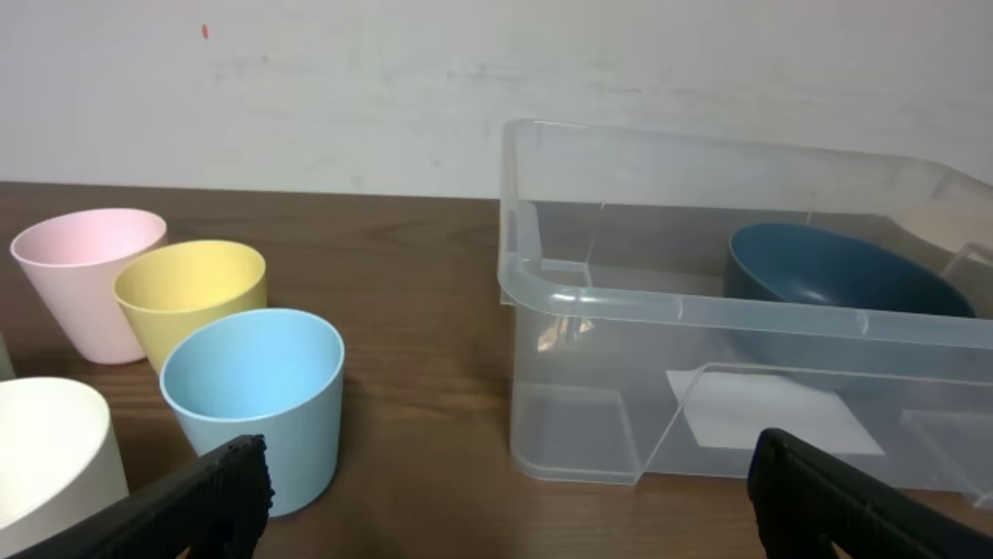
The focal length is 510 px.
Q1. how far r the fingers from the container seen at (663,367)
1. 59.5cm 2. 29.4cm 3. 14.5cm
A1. 3.

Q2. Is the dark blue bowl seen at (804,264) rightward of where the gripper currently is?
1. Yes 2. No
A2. 1.

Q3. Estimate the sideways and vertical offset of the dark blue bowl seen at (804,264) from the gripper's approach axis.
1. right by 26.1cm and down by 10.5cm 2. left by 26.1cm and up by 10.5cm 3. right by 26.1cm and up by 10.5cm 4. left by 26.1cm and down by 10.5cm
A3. 1.

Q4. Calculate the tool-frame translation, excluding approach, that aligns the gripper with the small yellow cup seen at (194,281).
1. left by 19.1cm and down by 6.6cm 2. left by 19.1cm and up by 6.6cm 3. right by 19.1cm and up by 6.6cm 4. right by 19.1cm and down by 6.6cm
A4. 1.

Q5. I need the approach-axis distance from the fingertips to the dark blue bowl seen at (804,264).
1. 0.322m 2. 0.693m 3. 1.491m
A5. 1.

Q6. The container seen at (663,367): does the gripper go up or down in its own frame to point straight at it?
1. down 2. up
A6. 1.

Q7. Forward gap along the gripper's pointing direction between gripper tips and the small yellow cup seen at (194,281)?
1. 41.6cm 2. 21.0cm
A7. 2.

